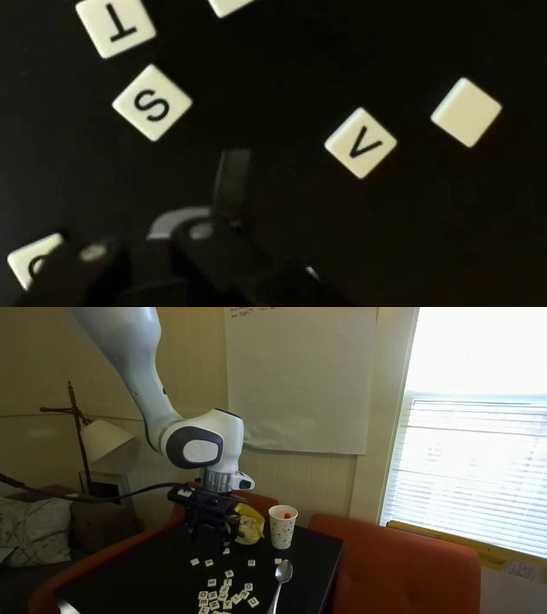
depth check: the surface at 381,240 vs the surface at 79,51, which is farther
Answer: The surface at 381,240
Please report the distance between the lens and the surface at 514,278. Measure in metres.
Answer: 0.253 meters
Depth reading at the blank tile near 466,112? Measure in metres.
Answer: 0.224 meters
What's the depth of the surface at 62,108 in this frame? Measure in metres.
Answer: 0.208 meters
Work out how far the surface at 15,78 is from the camera's viewpoint. Measure in metres.
Answer: 0.202 meters
Find out if the surface at 29,79 is farther than 0.1 meters from the camera
(Y/N)
Answer: Y
Distance of the surface at 280,204 from the lens? Measure in metres.
Answer: 0.229 meters
